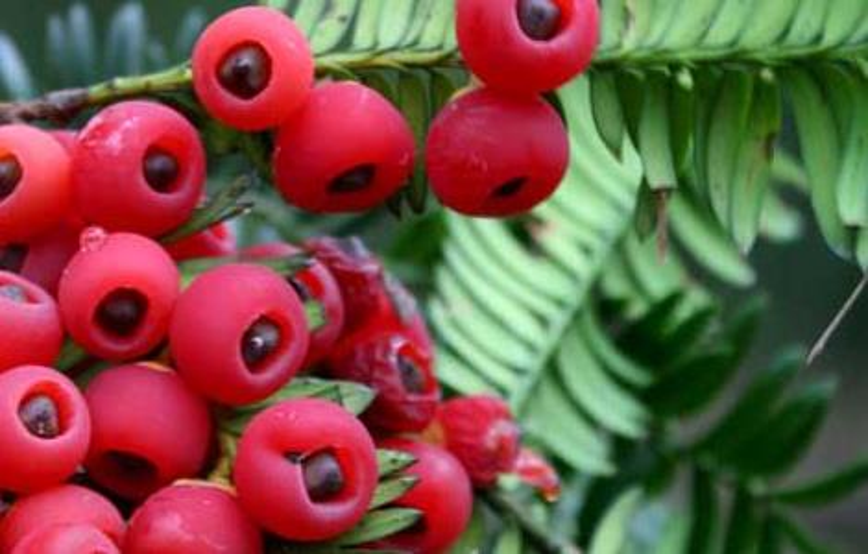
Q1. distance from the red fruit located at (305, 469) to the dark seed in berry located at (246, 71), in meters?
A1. about 0.031 m

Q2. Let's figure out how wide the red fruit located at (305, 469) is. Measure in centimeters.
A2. about 1.0 cm

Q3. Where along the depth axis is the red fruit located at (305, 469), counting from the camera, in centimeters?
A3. about 22.4 cm

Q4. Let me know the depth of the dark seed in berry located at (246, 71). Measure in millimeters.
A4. about 234 mm

